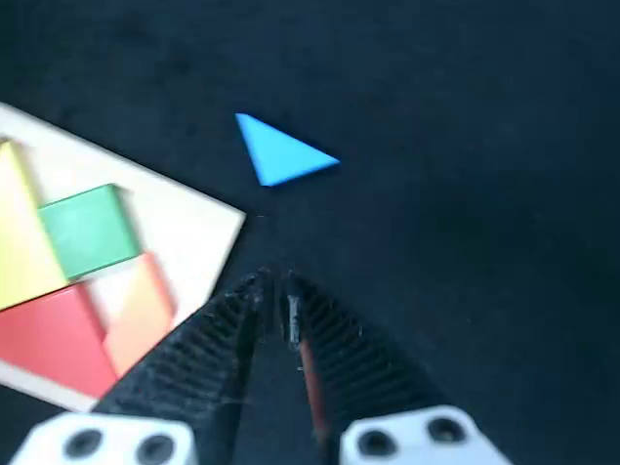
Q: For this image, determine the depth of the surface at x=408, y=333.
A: It's 22.5 cm away.
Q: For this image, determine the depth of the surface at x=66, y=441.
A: It's 7.3 cm away.
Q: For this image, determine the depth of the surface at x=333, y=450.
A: It's 8.0 cm away.
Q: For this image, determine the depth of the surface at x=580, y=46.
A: It's 20.6 cm away.
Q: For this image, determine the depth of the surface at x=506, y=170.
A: It's 21.4 cm away.
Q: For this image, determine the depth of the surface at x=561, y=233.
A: It's 22.1 cm away.
